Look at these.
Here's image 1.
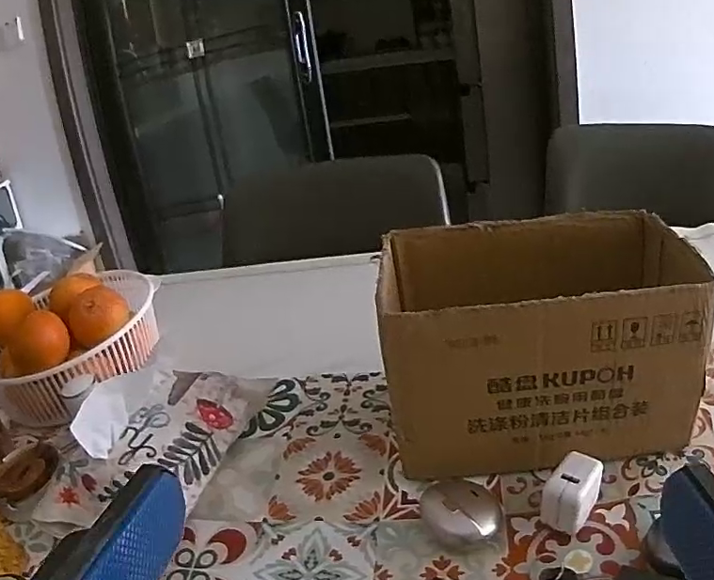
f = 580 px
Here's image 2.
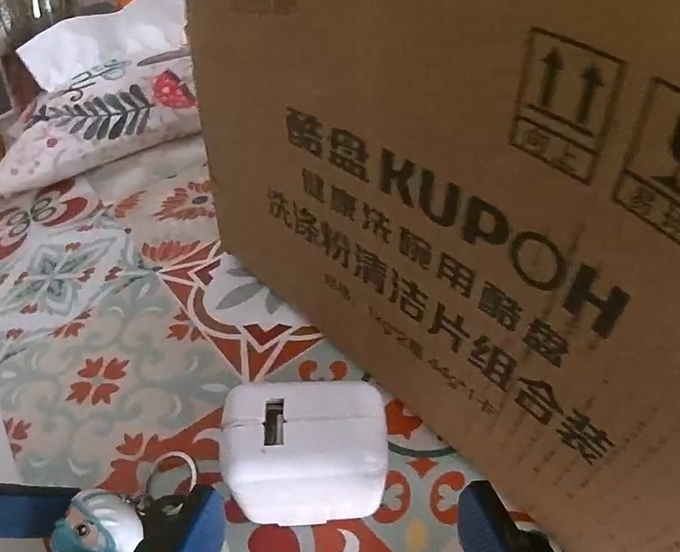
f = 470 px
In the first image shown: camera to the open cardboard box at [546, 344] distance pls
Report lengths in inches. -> 14.2 inches
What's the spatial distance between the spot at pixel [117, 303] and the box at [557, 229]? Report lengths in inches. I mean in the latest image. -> 7.9 inches
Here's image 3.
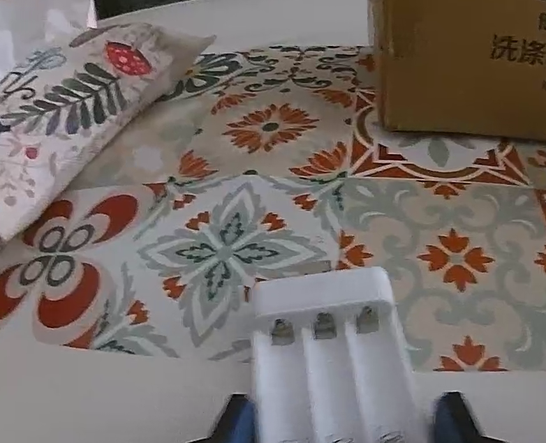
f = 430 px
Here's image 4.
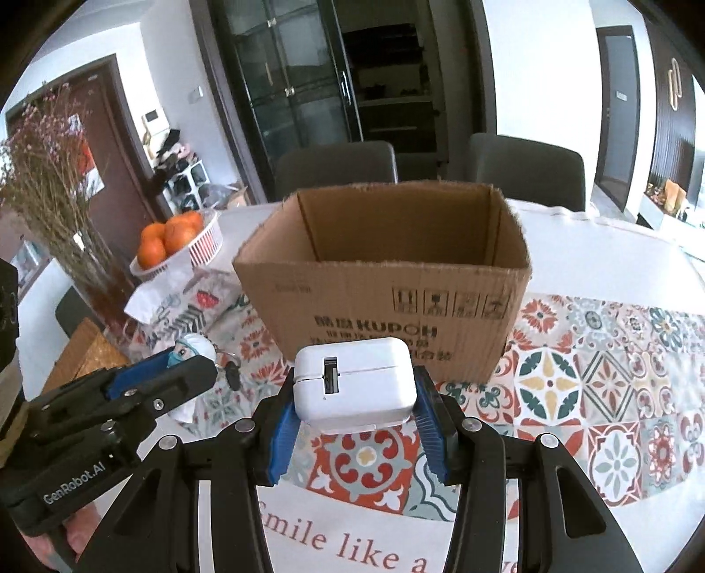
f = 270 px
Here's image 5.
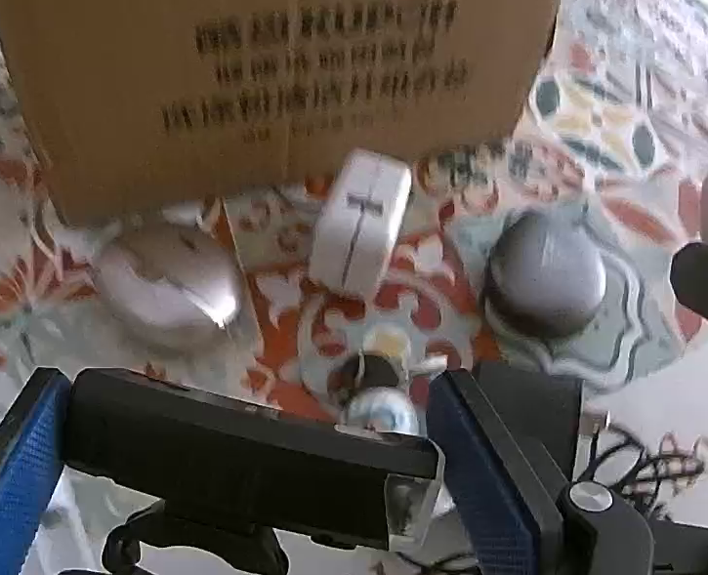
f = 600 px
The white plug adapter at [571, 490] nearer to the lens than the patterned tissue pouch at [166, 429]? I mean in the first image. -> yes
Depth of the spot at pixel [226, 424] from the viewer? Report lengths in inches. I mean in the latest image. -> 4.1 inches
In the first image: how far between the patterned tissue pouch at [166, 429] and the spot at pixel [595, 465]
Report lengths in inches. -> 13.0 inches
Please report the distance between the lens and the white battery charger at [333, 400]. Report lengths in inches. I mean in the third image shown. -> 4.4 inches
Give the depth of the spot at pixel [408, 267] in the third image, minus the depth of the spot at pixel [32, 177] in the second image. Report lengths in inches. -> -4.9 inches
